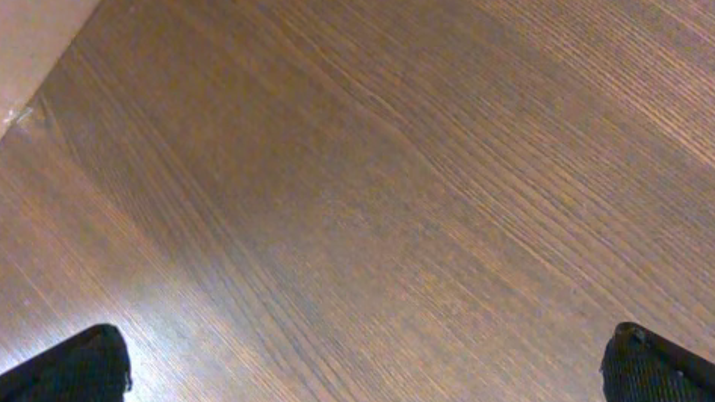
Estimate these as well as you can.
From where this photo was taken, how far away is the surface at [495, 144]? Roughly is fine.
approximately 314 millimeters

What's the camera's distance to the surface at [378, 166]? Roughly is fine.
approximately 333 millimeters

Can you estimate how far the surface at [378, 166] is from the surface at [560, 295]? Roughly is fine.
approximately 141 millimeters

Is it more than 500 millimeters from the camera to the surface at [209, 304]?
no

